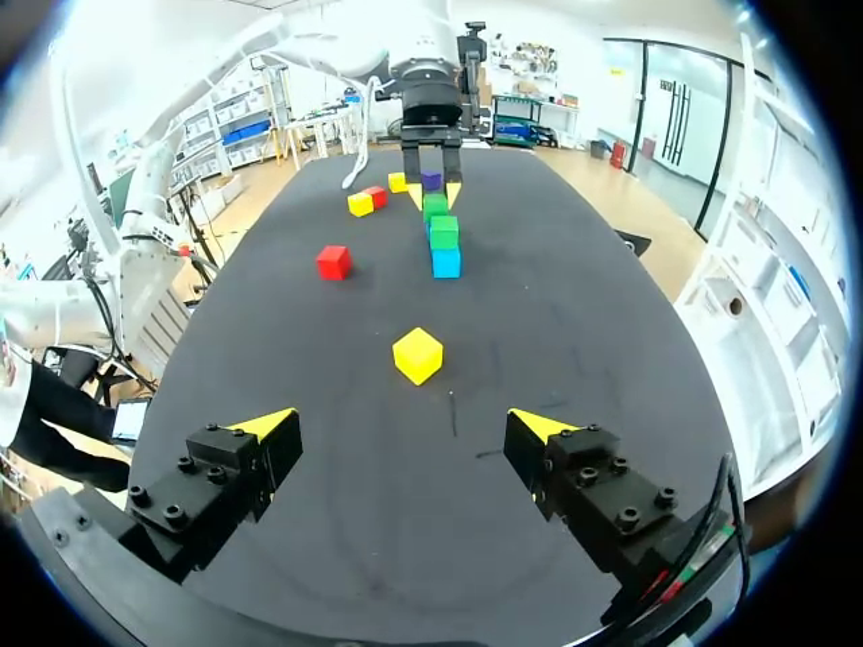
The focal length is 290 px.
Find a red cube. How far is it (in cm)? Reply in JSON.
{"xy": [333, 262], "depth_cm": 32.0}
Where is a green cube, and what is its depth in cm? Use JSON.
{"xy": [445, 225], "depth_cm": 30.3}
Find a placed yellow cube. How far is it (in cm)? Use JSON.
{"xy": [397, 178], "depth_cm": 49.4}
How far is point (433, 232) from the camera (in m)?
0.301
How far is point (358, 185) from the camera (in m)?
0.553
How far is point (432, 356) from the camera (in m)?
0.227
